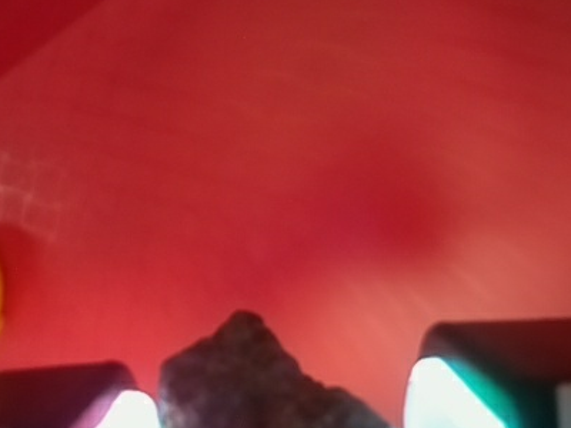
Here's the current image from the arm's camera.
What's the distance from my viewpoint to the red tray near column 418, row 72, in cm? The range from the camera to the red tray near column 418, row 72 is 9.1 cm.
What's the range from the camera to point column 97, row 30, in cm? Point column 97, row 30 sits 9.9 cm from the camera.
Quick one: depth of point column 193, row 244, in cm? Point column 193, row 244 has a depth from the camera of 10.5 cm.
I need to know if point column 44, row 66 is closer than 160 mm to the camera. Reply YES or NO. YES
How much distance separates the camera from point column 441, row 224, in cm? Point column 441, row 224 appears at a camera distance of 9.7 cm.
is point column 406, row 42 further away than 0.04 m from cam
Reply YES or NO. YES
